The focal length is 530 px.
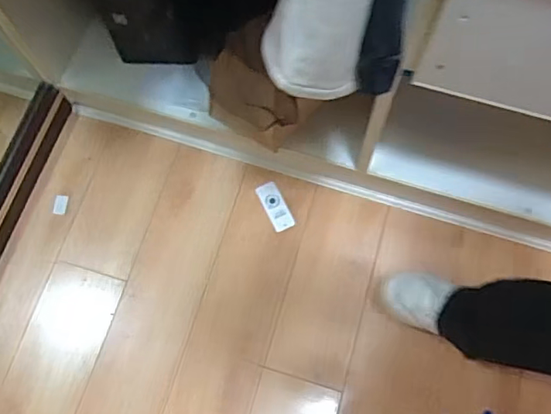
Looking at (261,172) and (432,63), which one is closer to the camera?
(432,63)

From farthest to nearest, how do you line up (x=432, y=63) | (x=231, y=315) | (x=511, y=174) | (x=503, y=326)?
(x=231, y=315), (x=511, y=174), (x=503, y=326), (x=432, y=63)

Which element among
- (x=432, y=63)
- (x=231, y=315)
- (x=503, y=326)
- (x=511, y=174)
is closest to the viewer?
(x=432, y=63)

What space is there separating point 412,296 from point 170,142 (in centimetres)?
55.2

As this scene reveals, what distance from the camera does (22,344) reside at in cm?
96.7

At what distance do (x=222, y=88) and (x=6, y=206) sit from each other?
0.56 metres

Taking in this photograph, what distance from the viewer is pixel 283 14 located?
49.7 cm

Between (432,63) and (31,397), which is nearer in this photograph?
(432,63)

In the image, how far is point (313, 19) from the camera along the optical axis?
47.1cm

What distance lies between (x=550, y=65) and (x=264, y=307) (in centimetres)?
63.6

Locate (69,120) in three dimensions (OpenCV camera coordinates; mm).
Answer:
(-425, -178, 1096)

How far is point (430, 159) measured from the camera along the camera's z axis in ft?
2.99

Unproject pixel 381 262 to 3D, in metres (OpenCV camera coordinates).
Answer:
(0.209, 0.108, 1.042)

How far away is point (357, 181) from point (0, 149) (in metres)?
0.74

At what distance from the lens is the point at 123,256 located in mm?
1008

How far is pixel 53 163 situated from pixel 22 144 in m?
0.07

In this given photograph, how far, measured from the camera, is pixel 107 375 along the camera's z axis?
921mm

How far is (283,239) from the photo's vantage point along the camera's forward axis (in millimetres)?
1031

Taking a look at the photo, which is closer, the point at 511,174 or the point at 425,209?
the point at 511,174

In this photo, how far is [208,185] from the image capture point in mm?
1035

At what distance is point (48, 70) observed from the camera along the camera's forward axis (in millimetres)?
1001

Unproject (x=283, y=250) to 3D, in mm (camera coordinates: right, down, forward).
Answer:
(16, 85, 1028)

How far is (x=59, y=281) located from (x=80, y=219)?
12.3cm
